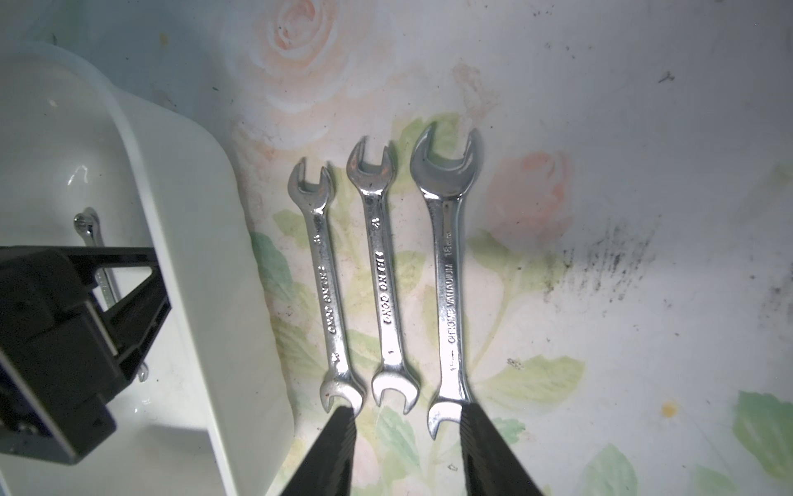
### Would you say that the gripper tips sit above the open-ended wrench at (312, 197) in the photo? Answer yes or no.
no

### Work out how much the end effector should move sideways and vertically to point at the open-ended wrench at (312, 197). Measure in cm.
5.4 left, 4.2 up

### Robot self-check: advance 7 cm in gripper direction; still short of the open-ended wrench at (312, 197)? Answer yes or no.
yes

